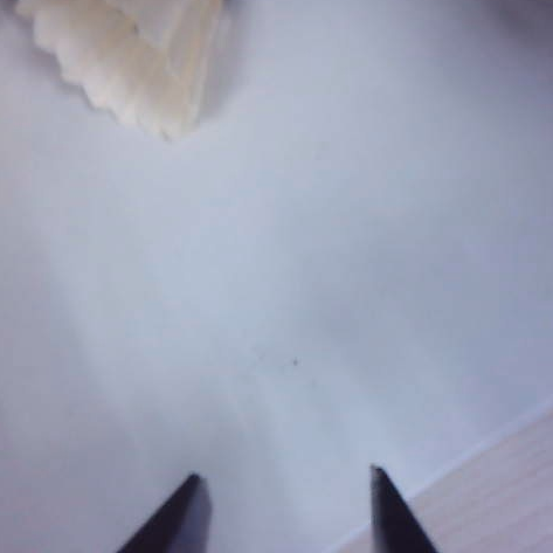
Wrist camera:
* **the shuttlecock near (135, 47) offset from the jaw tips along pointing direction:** 167 mm.
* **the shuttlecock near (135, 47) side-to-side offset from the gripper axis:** 75 mm left.
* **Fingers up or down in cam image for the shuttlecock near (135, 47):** Up.
